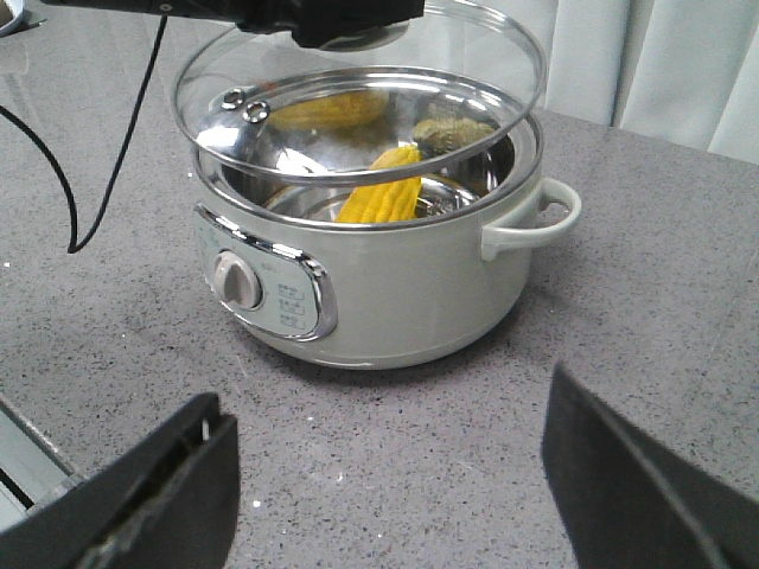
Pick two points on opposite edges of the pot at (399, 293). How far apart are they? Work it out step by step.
Physical size ≈ 22.0 cm
Edges: (195, 220), (539, 165)
Size in the image = √((539 − 195)² + (220 − 165)²) = 348 px
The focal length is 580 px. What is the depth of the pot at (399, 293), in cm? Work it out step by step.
Depth = focal length × physical size / size in the image = 580 × 22.0 / 348 = 36.7 cm
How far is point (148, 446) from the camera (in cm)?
9.1
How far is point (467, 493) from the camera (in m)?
0.342
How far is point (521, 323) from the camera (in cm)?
44.9
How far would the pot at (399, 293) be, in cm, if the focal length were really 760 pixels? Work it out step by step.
Depth = focal length × physical size / size in the image = 760 × 22.0 / 348 = 48.0 cm
